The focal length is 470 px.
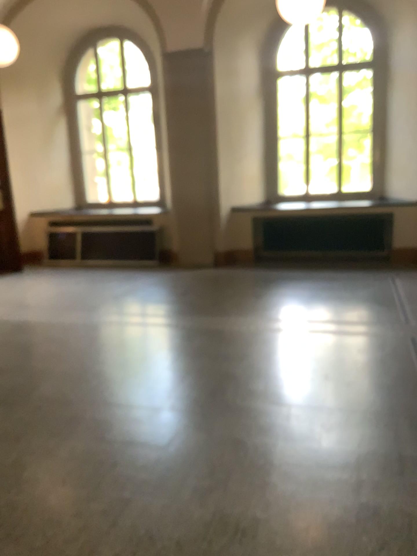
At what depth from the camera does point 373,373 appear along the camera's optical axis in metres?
3.31

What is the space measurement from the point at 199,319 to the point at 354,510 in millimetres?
2861

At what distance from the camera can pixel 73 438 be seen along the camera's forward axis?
2676 mm

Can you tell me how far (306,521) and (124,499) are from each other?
81 cm

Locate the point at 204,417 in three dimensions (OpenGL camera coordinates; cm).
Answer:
(-2, -87, -285)

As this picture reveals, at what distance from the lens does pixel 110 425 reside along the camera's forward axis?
2803mm

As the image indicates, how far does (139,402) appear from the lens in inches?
121

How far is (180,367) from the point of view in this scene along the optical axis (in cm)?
362

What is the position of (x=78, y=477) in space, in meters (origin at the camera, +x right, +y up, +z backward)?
(-0.63, -1.01, -2.32)

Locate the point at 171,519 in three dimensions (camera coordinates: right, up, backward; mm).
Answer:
(-152, -1042, -2002)

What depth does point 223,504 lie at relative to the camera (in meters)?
2.09

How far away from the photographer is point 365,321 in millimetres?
4367

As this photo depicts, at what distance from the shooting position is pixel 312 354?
371 centimetres

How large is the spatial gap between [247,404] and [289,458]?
610 mm

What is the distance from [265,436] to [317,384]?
0.74 meters

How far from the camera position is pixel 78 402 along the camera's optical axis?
10.3 ft

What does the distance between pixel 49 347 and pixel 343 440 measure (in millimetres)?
2673
